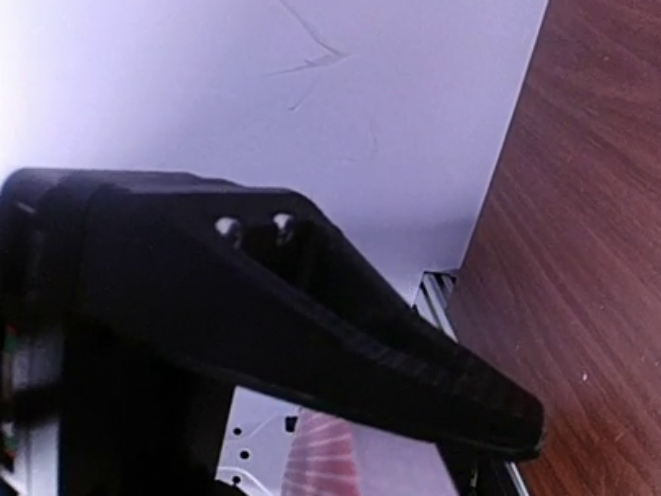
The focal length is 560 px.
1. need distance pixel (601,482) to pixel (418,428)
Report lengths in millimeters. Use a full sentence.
The direct distance between pixel (601,482) and pixel (418,428) works out to 260 millimeters.
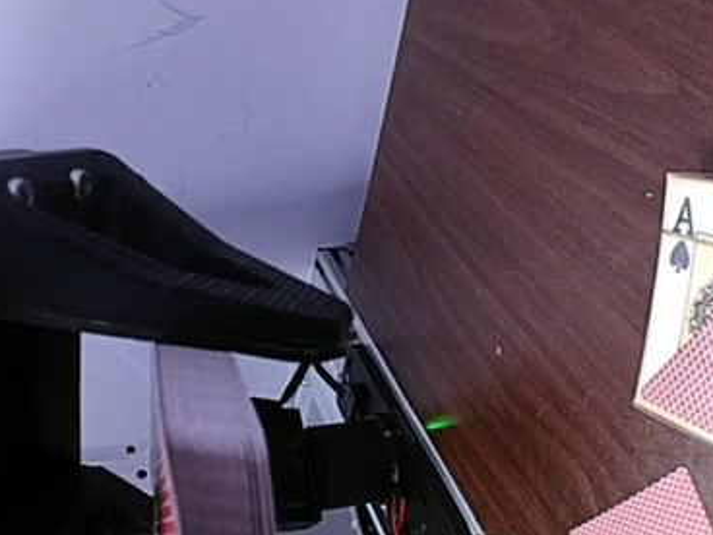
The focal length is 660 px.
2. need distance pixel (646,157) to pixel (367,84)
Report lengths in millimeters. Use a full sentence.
The direct distance between pixel (646,157) and pixel (367,84) works out to 306 millimeters.
